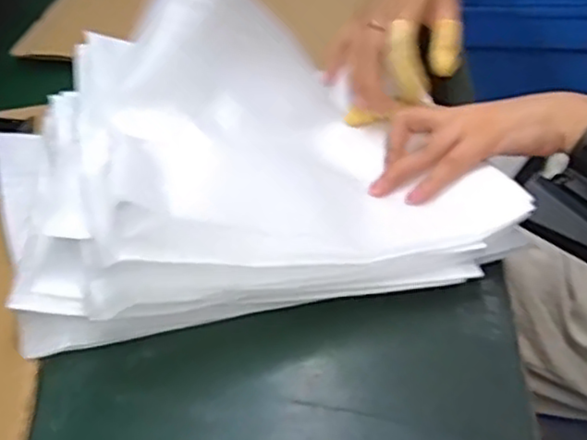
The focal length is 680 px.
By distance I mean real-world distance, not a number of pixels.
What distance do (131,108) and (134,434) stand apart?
18.3 cm

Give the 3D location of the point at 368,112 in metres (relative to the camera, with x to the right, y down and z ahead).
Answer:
(0.054, -0.079, 0.502)

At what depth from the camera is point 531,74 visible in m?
1.48

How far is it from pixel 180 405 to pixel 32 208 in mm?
171

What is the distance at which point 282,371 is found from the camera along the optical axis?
1.252 ft

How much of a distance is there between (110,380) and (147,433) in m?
0.04

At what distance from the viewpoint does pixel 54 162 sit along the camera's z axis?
17.56 inches

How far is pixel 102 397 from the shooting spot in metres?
0.36

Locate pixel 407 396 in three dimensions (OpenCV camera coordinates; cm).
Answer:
(6.0, 9.3, 37.4)

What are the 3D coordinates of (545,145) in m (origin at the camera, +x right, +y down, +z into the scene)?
(0.162, -0.048, 0.451)

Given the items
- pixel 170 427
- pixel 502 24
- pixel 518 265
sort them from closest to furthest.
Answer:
pixel 170 427 → pixel 518 265 → pixel 502 24

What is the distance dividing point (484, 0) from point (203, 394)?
4.124ft

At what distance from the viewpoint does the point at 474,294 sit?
428 mm

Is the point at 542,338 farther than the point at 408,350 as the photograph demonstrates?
Yes

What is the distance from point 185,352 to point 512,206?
215 millimetres

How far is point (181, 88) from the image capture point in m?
0.41

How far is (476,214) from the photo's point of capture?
1.418 feet

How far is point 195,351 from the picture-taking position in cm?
38.6

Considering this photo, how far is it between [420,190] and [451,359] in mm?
110

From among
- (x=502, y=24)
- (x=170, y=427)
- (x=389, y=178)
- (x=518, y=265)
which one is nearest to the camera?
(x=170, y=427)

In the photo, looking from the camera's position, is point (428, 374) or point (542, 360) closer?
point (428, 374)

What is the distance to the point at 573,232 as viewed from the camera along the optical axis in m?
0.45

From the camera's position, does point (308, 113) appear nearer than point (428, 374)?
No
